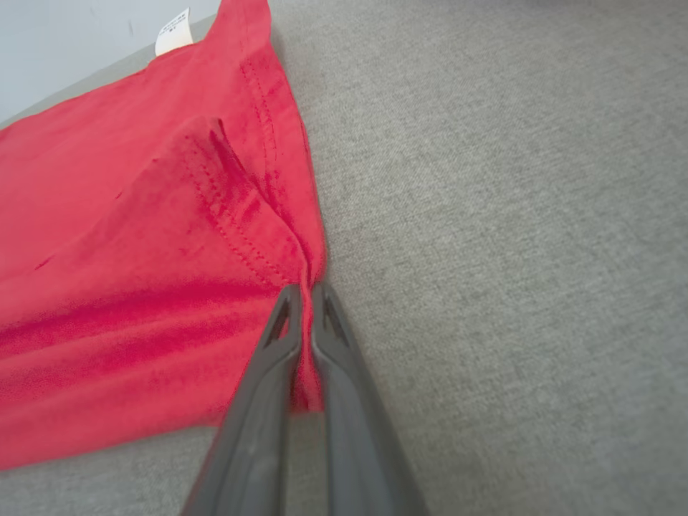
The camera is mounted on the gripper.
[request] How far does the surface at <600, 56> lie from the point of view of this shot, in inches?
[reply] I'd estimate 5.5 inches.
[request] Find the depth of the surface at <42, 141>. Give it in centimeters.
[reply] About 21.6 centimeters from the camera.
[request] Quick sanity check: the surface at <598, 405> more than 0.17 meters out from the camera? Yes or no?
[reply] no
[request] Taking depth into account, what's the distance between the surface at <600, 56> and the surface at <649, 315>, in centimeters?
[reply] That's roughly 10.6 centimeters.
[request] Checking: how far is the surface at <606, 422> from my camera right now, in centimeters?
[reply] I'd estimate 7.5 centimeters.
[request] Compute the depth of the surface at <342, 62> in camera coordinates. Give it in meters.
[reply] Maybe 0.175 meters.
